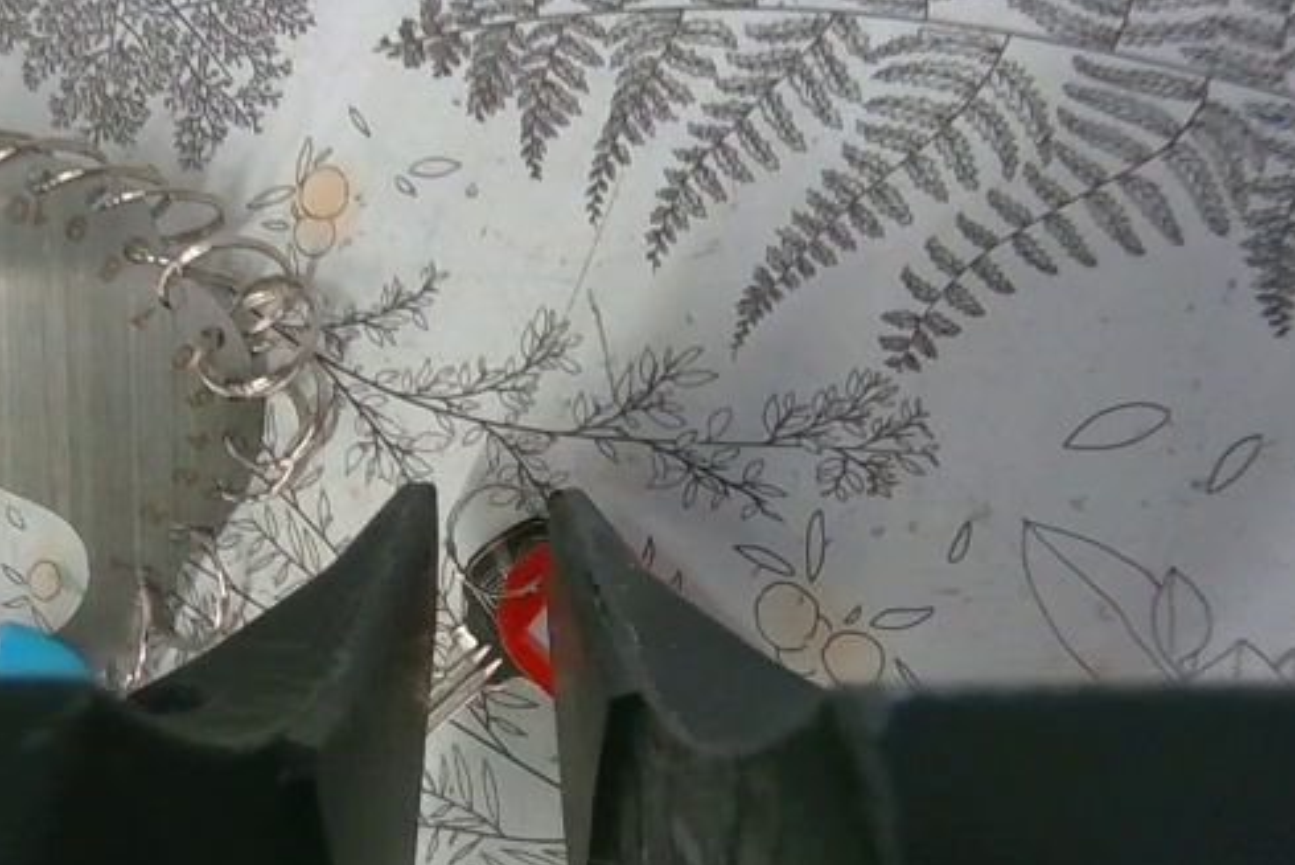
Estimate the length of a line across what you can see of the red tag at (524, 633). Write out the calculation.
Physical size ≈ 1.8 cm
Edges: (521, 557), (526, 676)
Size in pixels = √((526 − 521)² + (676 − 557)²) = 119 px
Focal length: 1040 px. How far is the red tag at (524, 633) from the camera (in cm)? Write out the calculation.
Distance from the camera = focal length × physical size ÷ size in pixels = 1040 × 1.8 ÷ 119 = 15.7 cm
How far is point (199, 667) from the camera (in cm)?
8.4
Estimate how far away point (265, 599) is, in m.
0.181
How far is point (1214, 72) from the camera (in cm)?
13.3
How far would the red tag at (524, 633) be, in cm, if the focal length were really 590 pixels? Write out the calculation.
Distance from the camera = focal length × physical size ÷ size in pixels = 590 × 1.8 ÷ 119 = 8.9 cm
